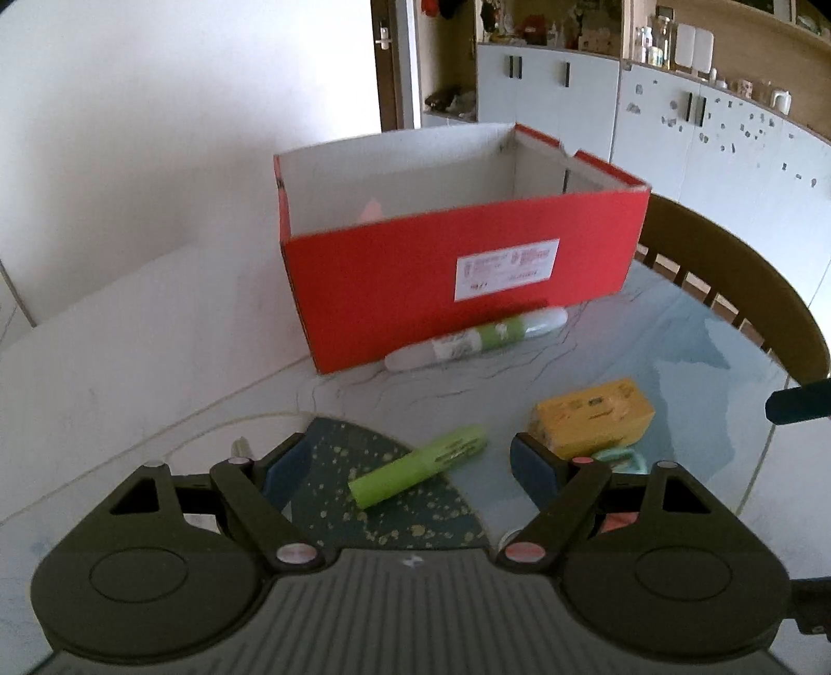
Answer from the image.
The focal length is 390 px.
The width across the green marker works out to 1.7 centimeters.
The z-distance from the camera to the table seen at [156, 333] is 30.7 centimeters.
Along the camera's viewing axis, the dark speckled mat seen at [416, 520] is 18.4 centimeters out.
